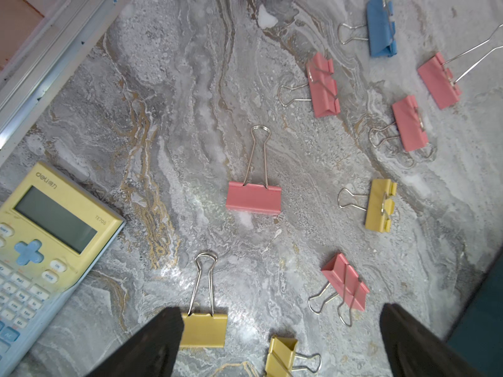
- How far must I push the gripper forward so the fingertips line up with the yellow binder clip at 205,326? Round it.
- 6 cm
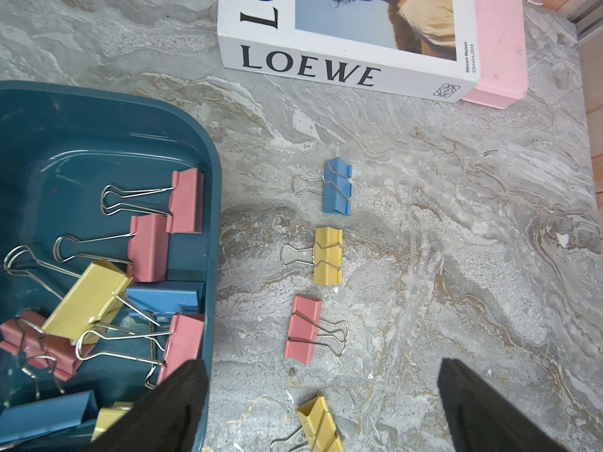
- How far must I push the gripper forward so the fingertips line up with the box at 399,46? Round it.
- 25 cm
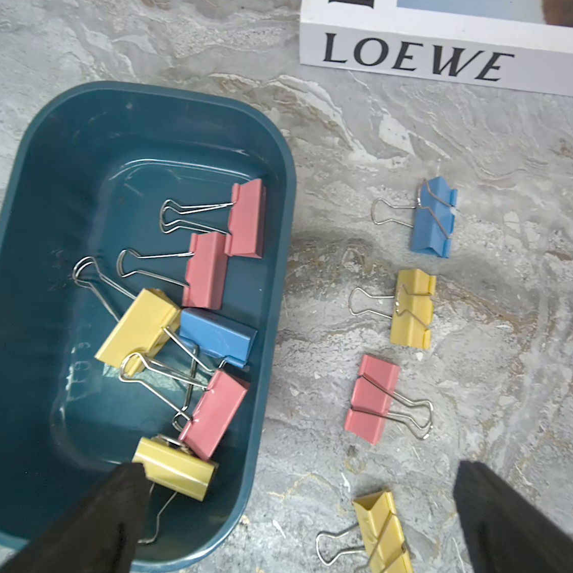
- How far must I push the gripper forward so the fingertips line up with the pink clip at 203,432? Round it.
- 10 cm
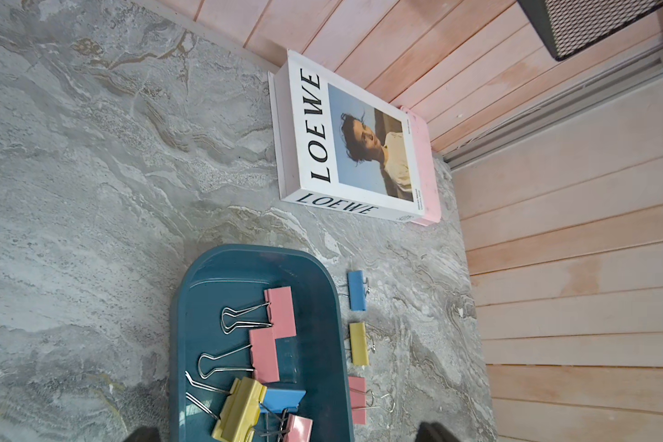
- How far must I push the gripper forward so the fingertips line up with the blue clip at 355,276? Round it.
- 30 cm
